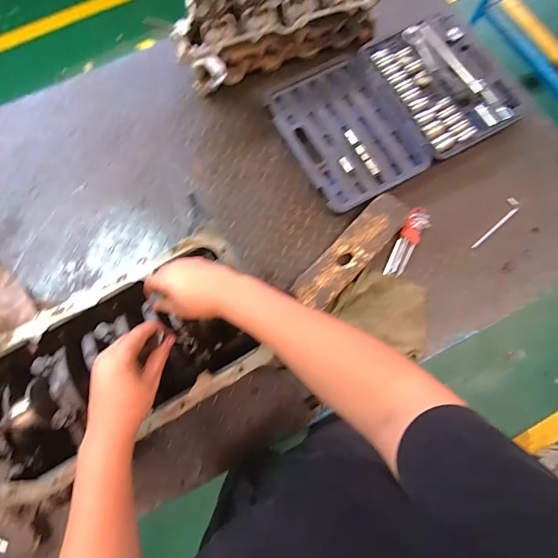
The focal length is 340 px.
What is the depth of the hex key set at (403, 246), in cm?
80.5
